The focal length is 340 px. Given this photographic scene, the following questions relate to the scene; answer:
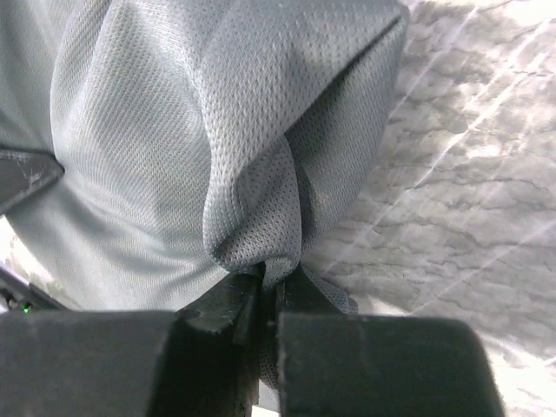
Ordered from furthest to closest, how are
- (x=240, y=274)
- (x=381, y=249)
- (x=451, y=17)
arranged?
(x=381, y=249)
(x=240, y=274)
(x=451, y=17)

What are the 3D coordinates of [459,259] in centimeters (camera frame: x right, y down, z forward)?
(5.8, 1.8, 11.3)

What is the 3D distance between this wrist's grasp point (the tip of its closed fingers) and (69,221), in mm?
124

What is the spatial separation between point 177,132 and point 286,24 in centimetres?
6.4

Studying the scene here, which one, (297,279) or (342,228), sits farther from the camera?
(342,228)

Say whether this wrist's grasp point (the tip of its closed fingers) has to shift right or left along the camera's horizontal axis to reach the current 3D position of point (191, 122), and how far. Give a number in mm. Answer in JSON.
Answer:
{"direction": "left", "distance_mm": 28}

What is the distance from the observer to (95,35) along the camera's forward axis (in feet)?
0.43

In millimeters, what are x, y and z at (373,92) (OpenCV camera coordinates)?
(23, -30, 89)

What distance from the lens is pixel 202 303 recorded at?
0.265ft

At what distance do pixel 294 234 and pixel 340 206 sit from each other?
0.73 inches

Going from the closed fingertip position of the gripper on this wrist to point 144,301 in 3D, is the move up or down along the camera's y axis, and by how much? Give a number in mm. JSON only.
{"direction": "down", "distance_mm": 34}

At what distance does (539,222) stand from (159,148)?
0.428 feet

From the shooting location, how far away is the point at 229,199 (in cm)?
9.1

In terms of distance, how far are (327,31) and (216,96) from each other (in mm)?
31

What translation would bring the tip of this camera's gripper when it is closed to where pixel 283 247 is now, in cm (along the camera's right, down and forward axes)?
(0.5, -0.7, -5.0)

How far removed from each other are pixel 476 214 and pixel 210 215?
7.9 centimetres

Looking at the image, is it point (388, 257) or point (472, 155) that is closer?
point (472, 155)

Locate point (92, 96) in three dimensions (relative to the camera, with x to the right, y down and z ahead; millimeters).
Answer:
(-74, -42, 130)

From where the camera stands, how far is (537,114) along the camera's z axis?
84 mm

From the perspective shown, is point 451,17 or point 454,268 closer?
point 451,17

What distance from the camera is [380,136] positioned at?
0.10 m

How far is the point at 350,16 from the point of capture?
0.08m

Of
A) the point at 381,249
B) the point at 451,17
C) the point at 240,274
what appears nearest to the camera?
the point at 451,17

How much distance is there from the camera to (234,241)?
0.324 feet

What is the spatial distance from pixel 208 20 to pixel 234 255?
6.6 centimetres

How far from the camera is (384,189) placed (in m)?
0.12

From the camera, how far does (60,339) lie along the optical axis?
0.03 metres
